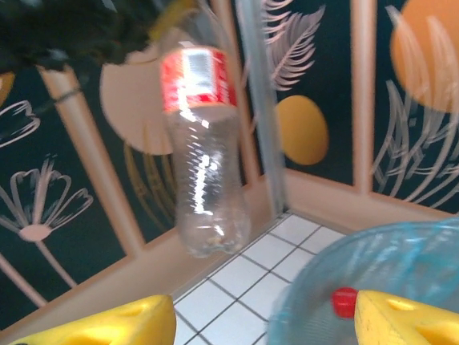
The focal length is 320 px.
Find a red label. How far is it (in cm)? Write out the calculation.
Location: (195, 80)
Endpoints: (161, 82), (227, 75)
Apparent size = √((227 - 161)² + (82 - 75)²) = 66 px
Physical size ≈ 5.2 cm
Distance = focal length × physical size / apparent size = 320 × 5.2 / 66 = 25.2 cm
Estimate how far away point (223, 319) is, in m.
0.614
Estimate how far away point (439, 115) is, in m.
0.538
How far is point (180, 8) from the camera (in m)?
0.231
